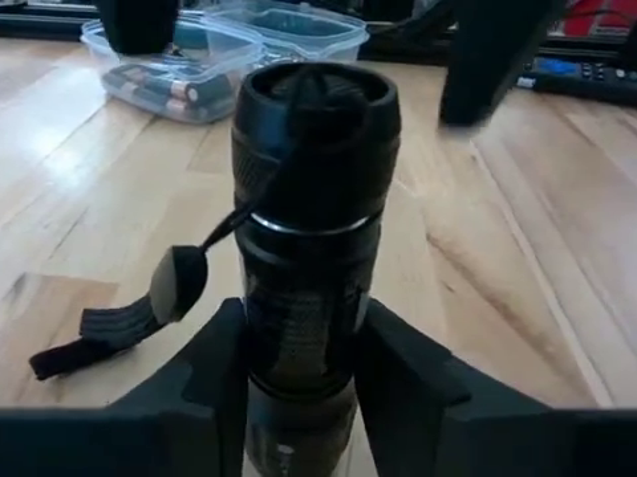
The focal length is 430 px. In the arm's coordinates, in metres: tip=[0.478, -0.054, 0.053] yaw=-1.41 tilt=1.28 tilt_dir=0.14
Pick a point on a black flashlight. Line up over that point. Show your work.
Black flashlight: at (313, 227)
Spot straight below the gripper: (301, 317)
Gap right in the picture ≈ -0.004 m
Gap up in the picture ≈ -0.022 m (measured parallel to the ground, though from here the point appears above the landing spot)
Picture right, in the arm's axes = (cos(yaw), sin(yaw)) = (cos(-1.41), sin(-1.41)) = (0.160, -0.987)
Picture up, in the arm's axes = (-sin(yaw), cos(yaw)) = (0.987, 0.160)
Move = gap right × picture right + gap up × picture up = -0.004 × (0.160, -0.987) + (-0.022) × (0.987, 0.160) = (-0.022, 0.000) m
New position = tip + move = (0.478, -0.054) + (-0.022, 0.000) = (0.456, -0.054) m
Distance to move = √((-0.022)² + 0.000²) = 0.022 m
Already lined up (within 0.02 m)? 0.022 ≥ 0.02, so no
